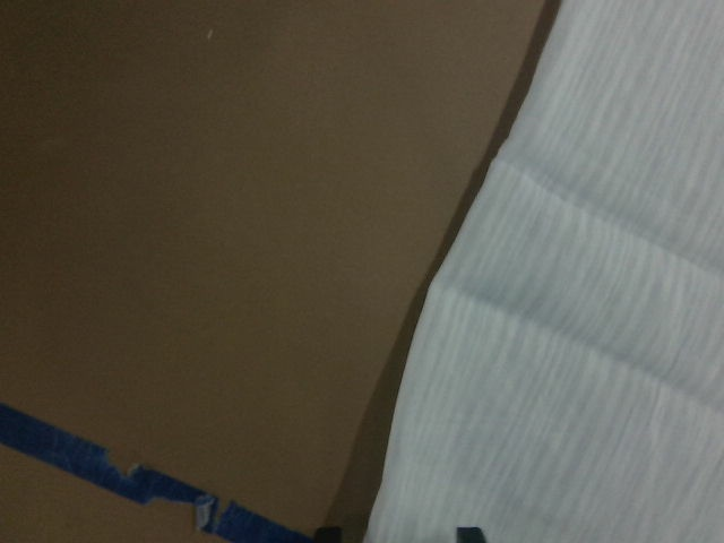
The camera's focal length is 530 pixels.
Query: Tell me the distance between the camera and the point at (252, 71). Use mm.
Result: About 161 mm.
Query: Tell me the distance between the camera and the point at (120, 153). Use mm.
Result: About 155 mm.
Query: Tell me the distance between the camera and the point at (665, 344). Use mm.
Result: About 173 mm.
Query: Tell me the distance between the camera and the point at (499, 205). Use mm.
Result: About 169 mm.
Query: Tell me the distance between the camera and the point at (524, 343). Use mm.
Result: About 167 mm.
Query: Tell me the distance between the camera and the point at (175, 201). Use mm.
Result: About 156 mm.
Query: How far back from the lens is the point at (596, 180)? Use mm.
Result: About 174 mm.
